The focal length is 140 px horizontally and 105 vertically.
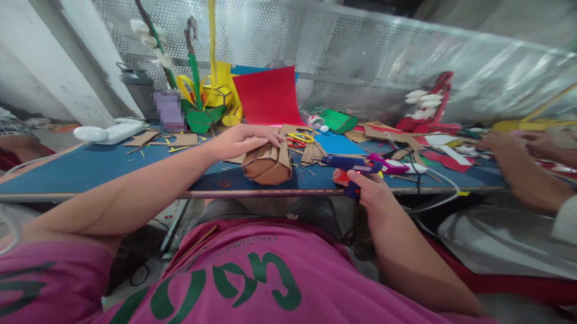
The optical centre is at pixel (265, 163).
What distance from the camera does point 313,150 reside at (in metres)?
0.47

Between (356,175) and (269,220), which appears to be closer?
(356,175)

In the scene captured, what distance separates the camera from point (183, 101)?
508 mm

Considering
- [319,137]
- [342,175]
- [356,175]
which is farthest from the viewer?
[319,137]

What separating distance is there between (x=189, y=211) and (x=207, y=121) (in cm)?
98.0

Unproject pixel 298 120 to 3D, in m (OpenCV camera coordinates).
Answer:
(0.152, -0.266, 0.667)

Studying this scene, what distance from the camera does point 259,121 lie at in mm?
660

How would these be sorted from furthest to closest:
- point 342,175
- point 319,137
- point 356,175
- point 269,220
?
1. point 319,137
2. point 269,220
3. point 342,175
4. point 356,175

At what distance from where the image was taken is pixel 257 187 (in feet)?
1.03

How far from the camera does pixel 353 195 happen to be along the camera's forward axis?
11.43 inches

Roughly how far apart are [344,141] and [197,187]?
564 millimetres

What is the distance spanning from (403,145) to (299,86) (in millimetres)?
545

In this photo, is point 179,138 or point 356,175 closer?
point 356,175

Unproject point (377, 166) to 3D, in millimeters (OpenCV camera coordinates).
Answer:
(197, 7, 253)

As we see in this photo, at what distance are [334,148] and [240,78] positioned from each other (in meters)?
0.52

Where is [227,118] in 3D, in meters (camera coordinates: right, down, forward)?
(-0.148, -0.237, 0.563)

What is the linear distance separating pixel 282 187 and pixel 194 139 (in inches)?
13.53

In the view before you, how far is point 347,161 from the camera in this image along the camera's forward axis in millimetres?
256

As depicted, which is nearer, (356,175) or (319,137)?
(356,175)

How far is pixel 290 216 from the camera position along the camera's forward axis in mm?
442

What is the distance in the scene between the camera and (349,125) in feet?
1.99

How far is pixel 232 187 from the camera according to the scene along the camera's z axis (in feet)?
1.01

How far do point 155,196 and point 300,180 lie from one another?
0.927ft
